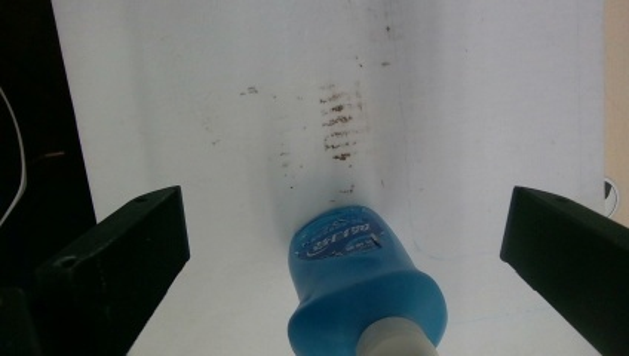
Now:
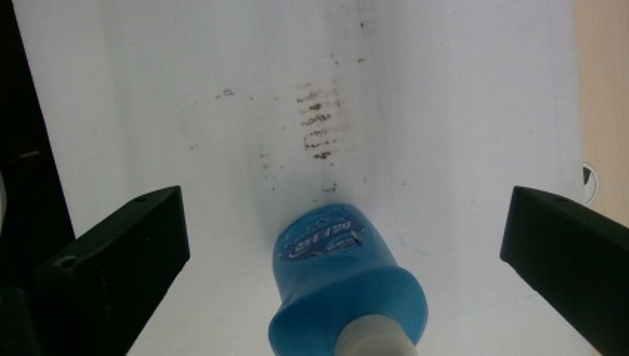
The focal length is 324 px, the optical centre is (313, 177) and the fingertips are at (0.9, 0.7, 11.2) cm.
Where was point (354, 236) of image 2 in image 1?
[373, 238]
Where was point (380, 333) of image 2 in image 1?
[402, 335]
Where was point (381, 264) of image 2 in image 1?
[402, 267]
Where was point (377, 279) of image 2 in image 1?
[398, 282]
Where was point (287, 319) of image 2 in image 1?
[306, 318]
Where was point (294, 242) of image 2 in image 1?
[311, 241]
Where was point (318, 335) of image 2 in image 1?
[339, 335]
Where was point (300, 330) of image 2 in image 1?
[321, 329]
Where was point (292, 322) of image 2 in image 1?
[313, 321]
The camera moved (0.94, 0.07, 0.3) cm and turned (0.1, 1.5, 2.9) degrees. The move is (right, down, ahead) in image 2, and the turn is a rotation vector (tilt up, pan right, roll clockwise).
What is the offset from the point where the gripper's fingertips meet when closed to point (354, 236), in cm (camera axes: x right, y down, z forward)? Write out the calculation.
Match in image 1: (373, 238)
Lens distortion: small
With the camera's turn undone = (373, 238) rotated by (-0.1, -1.5, -2.9) degrees = (367, 235)
Parallax in x = 367 - 354 = 13 px
Pixels from centre = 367 - 313 = 54 px
Depth = (focal length × move right - pixels from centre × move ahead) / parallax = (324 × 0.94 - 54 × 0.3) / 13 = (304.56 - 16.2) / 13 = 288.36 / 13 = 22.2 cm
Right of the camera = (x - centre x) × depth / focal length = (354 - 313) × 22.2 / 324 = 2.8 cm
Down from the camera = (y - centre y) × depth / focal length = (236 - 177) × 22.2 / 324 = 4.0 cm
From the fingertips = (right, down, depth) - fingertips = (2.8, 4.0, 22.2) - (0.9, 0.7, 11.2) = (1.9, 3.3, 11.0) cm
Is that point where the fingertips would close? no
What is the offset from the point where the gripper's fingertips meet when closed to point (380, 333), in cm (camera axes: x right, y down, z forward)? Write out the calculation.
Match in image 1: (402, 335)
Lens distortion: small
With the camera's turn undone = (402, 335) rotated by (-0.1, -1.5, -2.9) degrees = (401, 330)
Parallax in x = 401 - 380 = 21 px
Pixels from centre = 401 - 313 = 88 px
Depth = (focal length × move right - pixels from centre × move ahead) / parallax = (324 × 0.94 - 88 × 0.3) / 21 = (304.56 - 26.4) / 21 = 278.16 / 21 = 13.2 cm
Right of the camera = (x - centre x) × depth / focal length = (380 - 313) × 13.2 / 324 = 2.7 cm
Down from the camera = (y - centre y) × depth / focal length = (333 - 177) × 13.2 / 324 = 6.4 cm
From the fingertips = (right, down, depth) - fingertips = (2.7, 6.4, 13.2) - (0.9, 0.7, 11.2) = (1.8, 5.7, 2.0) cm
Is that point where the fingertips would close? no
